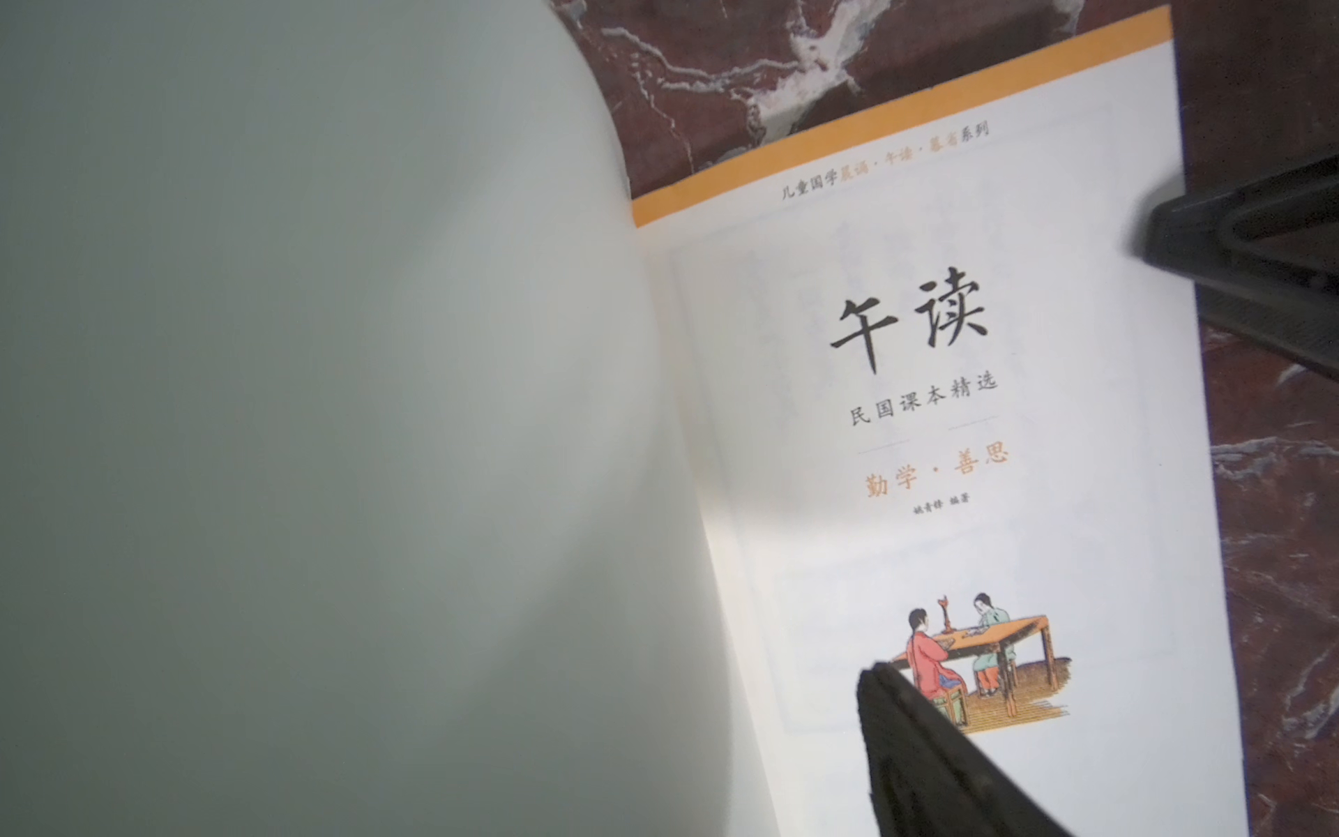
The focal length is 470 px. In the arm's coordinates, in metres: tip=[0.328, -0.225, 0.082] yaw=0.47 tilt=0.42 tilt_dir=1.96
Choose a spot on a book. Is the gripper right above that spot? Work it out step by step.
Book: at (890, 370)
Going straight down, the gripper lands at: (660, 562)
Offset right in the image ≈ 0.077 m
Offset up in the image ≈ 0.062 m
Image right, in the arm's axes = (cos(yaw), sin(yaw)) = (cos(0.47), sin(0.47)) = (0.892, 0.453)
Image up, in the arm's axes = (-sin(yaw), cos(yaw)) = (-0.453, 0.892)
Move = offset right × image right + offset up × image up = 0.077 × (0.892, 0.453) + 0.062 × (-0.453, 0.892) = (0.041, 0.090) m
Target = tip + move = (0.328, -0.225) + (0.041, 0.090) = (0.369, -0.135) m
Length of the move = √(0.041² + 0.090²) = 0.099 m
Lined up (within 0.02 m)? 0.099 ≥ 0.02, so no
